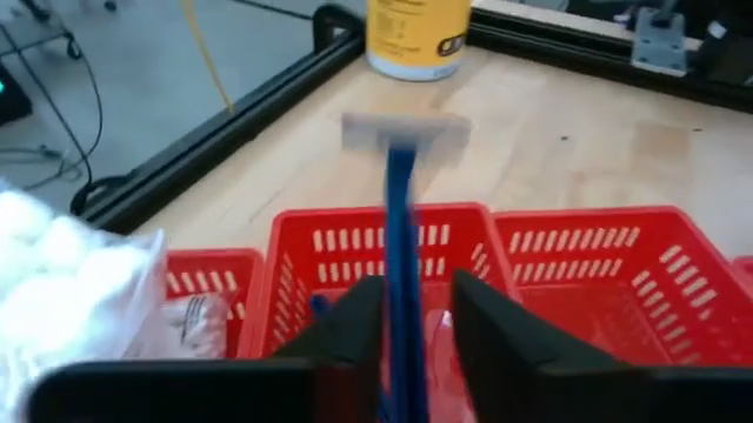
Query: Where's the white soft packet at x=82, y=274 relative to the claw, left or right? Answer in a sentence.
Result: Horizontally, the white soft packet at x=82, y=274 is offset from the gripper to the left.
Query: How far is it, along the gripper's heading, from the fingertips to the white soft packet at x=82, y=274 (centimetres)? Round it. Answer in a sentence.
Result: Measured along the approach axis, the fingertips are short of the white soft packet at x=82, y=274 by 3 cm.
